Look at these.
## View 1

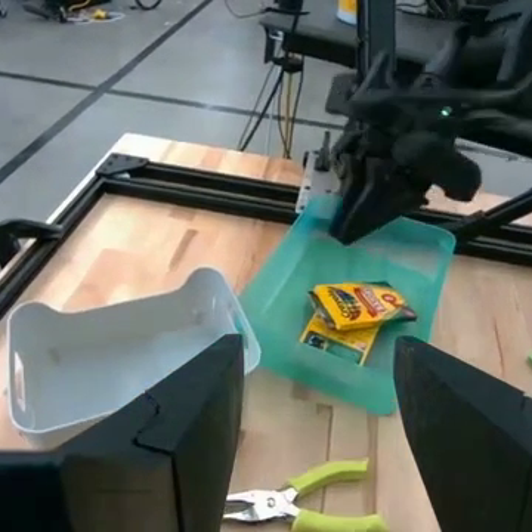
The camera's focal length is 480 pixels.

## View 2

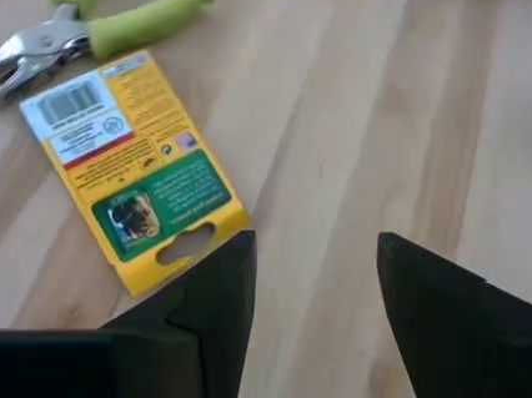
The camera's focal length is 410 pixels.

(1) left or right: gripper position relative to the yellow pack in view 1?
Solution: left
